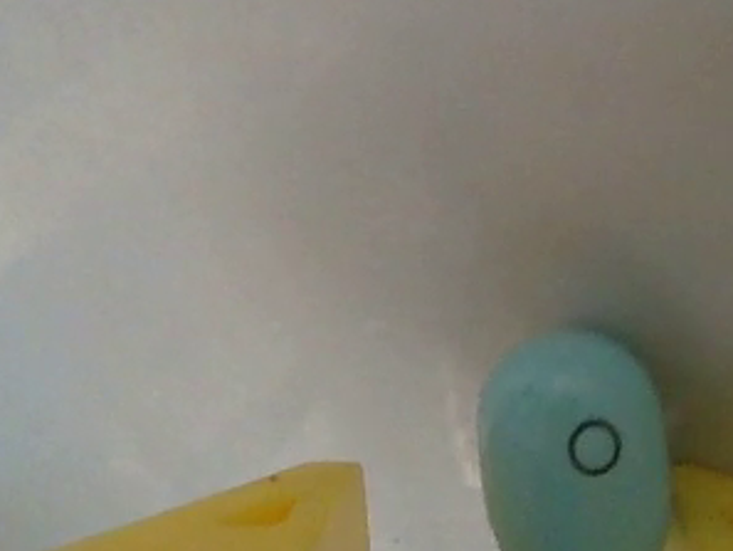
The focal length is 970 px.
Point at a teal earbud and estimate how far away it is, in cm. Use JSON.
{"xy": [573, 445], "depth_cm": 7.6}
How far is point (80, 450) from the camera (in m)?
0.160
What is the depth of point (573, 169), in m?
0.073
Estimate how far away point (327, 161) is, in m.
0.087
